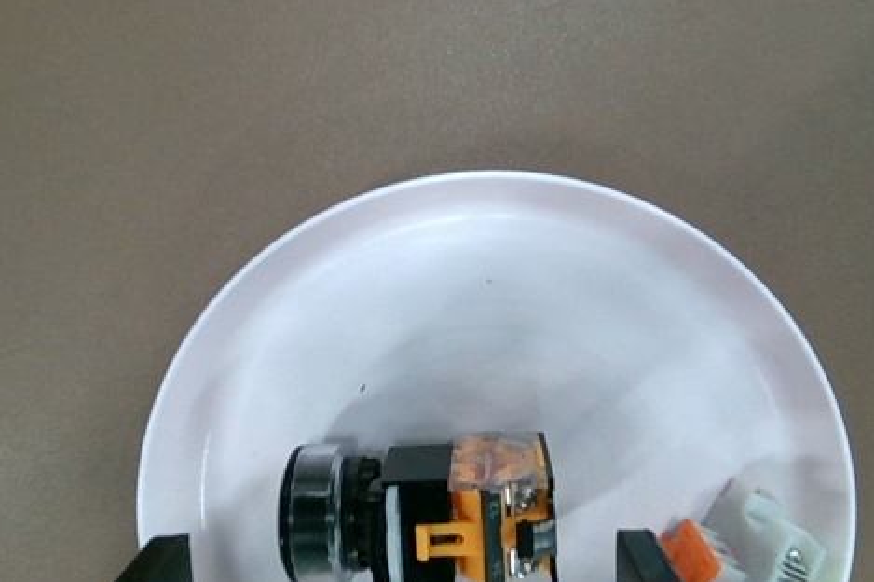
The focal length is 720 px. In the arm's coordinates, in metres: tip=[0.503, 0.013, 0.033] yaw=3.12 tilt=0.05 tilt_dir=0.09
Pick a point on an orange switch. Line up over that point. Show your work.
Orange switch: pixel (427, 513)
Where the gripper would land: (404, 541)
Offset right in the image ≈ 0.006 m
Offset up in the image ≈ 0.005 m
Image right, in the arm's axes = (cos(yaw), sin(yaw)) = (cos(3.12), sin(3.12)) = (-1.000, 0.022)
Image up, in the arm's axes = (-sin(yaw), cos(yaw)) = (-0.022, -1.000)
Move = offset right × image right + offset up × image up = 0.006 × (-1.000, 0.022) + 0.005 × (-0.022, -1.000) = (-0.006, -0.005) m
Goal = tip + move = (0.503, 0.013) + (-0.006, -0.005) = (0.497, 0.008) m
Distance to move = √((-0.006)² + (-0.005)²) = 0.008 m
Already lined up (within 0.02 m)? 0.008 < 0.02, so yes
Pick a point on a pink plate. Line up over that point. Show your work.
Pink plate: pixel (504, 282)
Where the gripper would land: (404, 541)
Offset right in the image ≈ 0.025 m
Offset up in the image ≈ 0.056 m
Image right, in the arm's axes = (cos(yaw), sin(yaw)) = (cos(3.12), sin(3.12)) = (-1.000, 0.022)
Image up, in the arm's axes = (-sin(yaw), cos(yaw)) = (-0.022, -1.000)
Move = offset right × image right + offset up × image up = 0.025 × (-1.000, 0.022) + 0.056 × (-0.022, -1.000) = (-0.026, -0.055) m
Goal = tip + move = (0.503, 0.013) + (-0.026, -0.055) = (0.477, -0.042) m
Distance to move = √((-0.026)² + (-0.055)²) = 0.061 m
Already lined up (within 0.02 m)? 0.061 ≥ 0.02, so no
